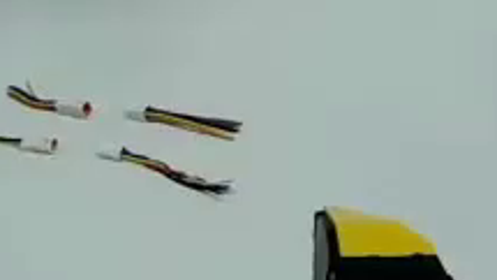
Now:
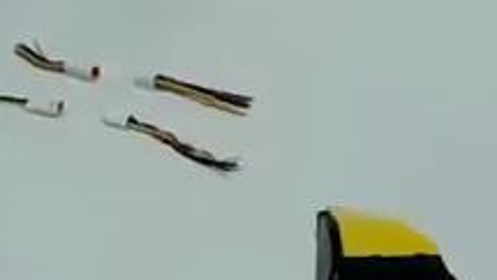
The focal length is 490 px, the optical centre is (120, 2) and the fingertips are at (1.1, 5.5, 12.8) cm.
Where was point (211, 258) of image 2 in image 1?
[208, 278]
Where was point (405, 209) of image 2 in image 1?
[396, 216]
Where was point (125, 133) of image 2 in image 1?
[119, 164]
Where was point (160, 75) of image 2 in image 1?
[150, 107]
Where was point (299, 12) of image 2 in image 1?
[282, 36]
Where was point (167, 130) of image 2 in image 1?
[159, 159]
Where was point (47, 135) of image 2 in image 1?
[42, 171]
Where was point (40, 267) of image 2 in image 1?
out of view
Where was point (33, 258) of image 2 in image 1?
out of view
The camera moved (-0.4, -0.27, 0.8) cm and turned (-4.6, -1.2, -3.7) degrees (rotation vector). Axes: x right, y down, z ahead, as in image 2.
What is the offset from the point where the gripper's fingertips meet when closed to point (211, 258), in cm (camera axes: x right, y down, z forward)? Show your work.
Same point in image 1: (208, 278)
Lens distortion: too large to triangulate
Depth ≈ 20.1 cm
Right of the camera ≈ 4.2 cm
Down from the camera ≈ 11.8 cm
Offset = (right, down, depth) − fingertips = (4.2, 11.8, 20.1) − (1.1, 5.5, 12.8) = (3.1, 6.3, 7.3) cm
Would the fingertips close on that exact spot? no
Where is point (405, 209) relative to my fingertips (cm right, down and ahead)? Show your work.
Same point in image 1: (396, 216)
Lens distortion: too large to triangulate
Depth ≈ 19.1 cm
Right of the camera ≈ 13.7 cm
Down from the camera ≈ 9.9 cm
Offset = (right, down, depth) − fingertips = (13.7, 9.9, 19.1) − (1.1, 5.5, 12.8) = (12.6, 4.4, 6.3) cm
Would the fingertips close on that exact spot? no
